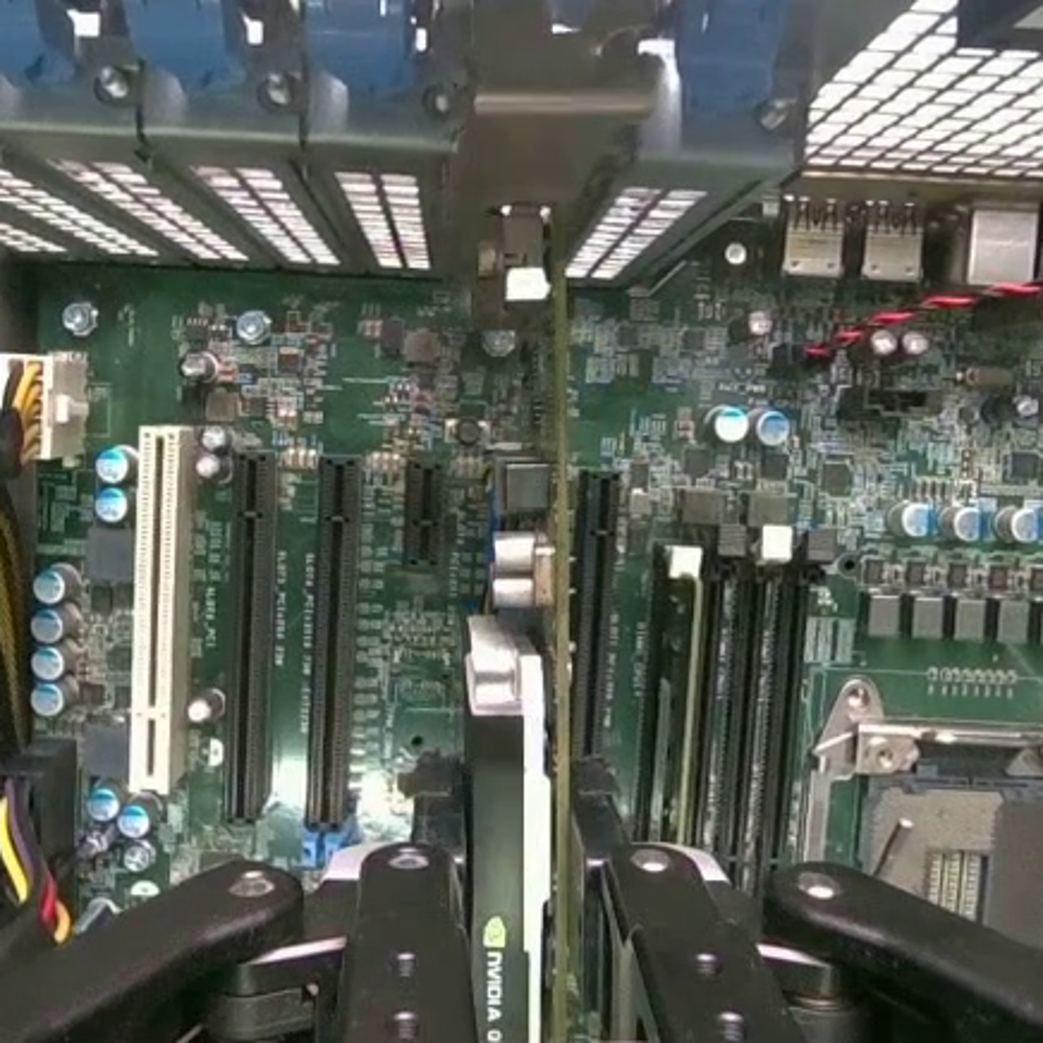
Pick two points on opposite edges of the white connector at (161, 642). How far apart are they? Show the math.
True size ≈ 8.5 cm
Opposite edges: (157, 790), (167, 427)
Size in the image = √((167 - 157)² + (790 - 427)²) = 363 px
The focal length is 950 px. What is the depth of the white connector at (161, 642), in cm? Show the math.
Distance from the camera = focal length × true size / size in the image = 950 × 8.5 / 363 = 22.2 cm
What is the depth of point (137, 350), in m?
0.226
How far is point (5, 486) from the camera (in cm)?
20.9
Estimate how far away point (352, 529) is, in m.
0.226
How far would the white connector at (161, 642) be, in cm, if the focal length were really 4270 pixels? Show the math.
Distance from the camera = focal length × true size / size in the image = 4270 × 8.5 / 363 = 100.0 cm
